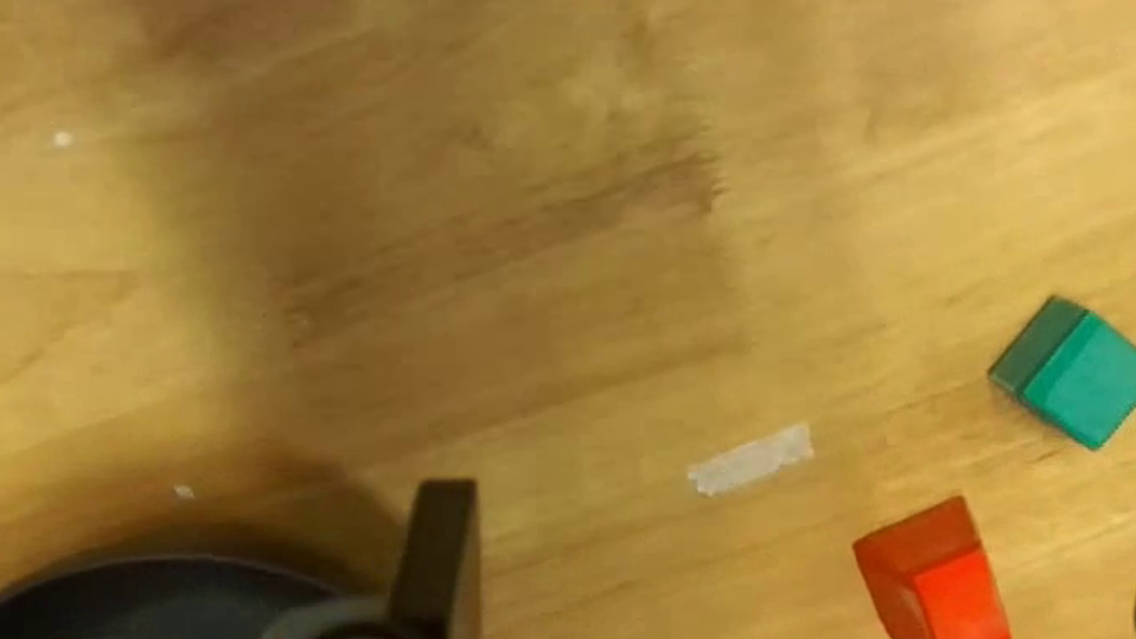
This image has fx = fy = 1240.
What is the distance between the camera and the white strip at (750, 461)?
A. 38.8 centimetres
B. 62.8 centimetres
C. 24.0 centimetres
A
how wide the green block at (1079, 373) is?
A. 4.3 centimetres
B. 7.2 centimetres
A
I'd like the distance from the camera to the orange block at (936, 585).
A. 57.4 centimetres
B. 38.3 centimetres
B
